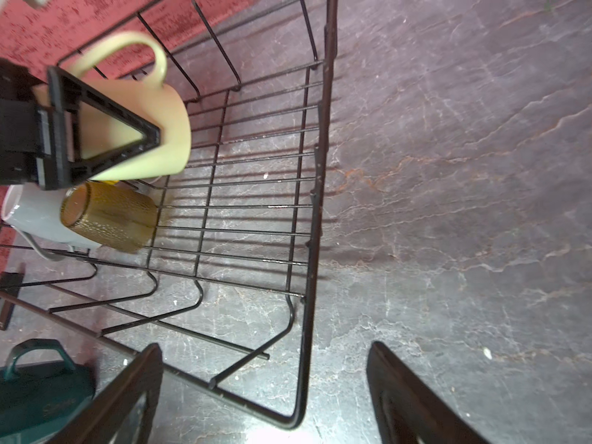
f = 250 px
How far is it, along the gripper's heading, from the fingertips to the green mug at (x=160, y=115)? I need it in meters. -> about 0.164 meters
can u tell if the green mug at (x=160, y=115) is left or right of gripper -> left
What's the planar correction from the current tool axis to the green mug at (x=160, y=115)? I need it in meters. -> left 0.088 meters, up 0.065 meters
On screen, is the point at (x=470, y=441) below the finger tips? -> yes
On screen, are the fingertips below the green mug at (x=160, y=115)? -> yes
